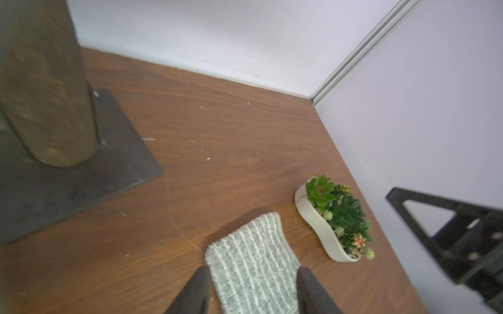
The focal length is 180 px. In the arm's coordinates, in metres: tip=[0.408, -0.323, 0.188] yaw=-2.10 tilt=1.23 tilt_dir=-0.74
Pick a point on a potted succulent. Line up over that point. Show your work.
Potted succulent: pixel (329, 208)
Spot straight below the gripper: (178, 294)
Gap right in the picture ~ 0.219 m
Gap up in the picture ~ 0.126 m
Picture right, in the arm's axes = (cos(yaw), sin(yaw)) = (cos(-2.10), sin(-2.10)) = (-0.505, -0.863)
Picture up, in the arm's axes = (-sin(yaw), cos(yaw)) = (0.863, -0.505)
Move = gap right * picture right + gap up * picture up = 0.219 * (-0.505, -0.863) + 0.126 * (0.863, -0.505) = (-0.002, -0.253) m
Target = tip + move = (0.408, -0.323) + (-0.002, -0.253) = (0.406, -0.576) m
Length of the move = sqrt((-0.002)**2 + (-0.253)**2) = 0.253 m
Lined up before the move (within 0.02 m)? 0.253 >= 0.02, so no
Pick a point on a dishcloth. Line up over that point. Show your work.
Dishcloth: pixel (252, 261)
Spot straight below the gripper: (178, 294)
Gap right in the picture ~ 0.094 m
Gap up in the picture ~ 0.043 m
Picture right, in the arm's axes = (cos(yaw), sin(yaw)) = (cos(-2.10), sin(-2.10)) = (-0.505, -0.863)
Picture up, in the arm's axes = (-sin(yaw), cos(yaw)) = (0.863, -0.505)
Move = gap right * picture right + gap up * picture up = 0.094 * (-0.505, -0.863) + 0.043 * (0.863, -0.505) = (-0.010, -0.103) m
Target = tip + move = (0.408, -0.323) + (-0.010, -0.103) = (0.398, -0.426) m
Length of the move = sqrt((-0.010)**2 + (-0.103)**2) = 0.103 m
Lined up before the move (within 0.02 m)? 0.103 >= 0.02, so no
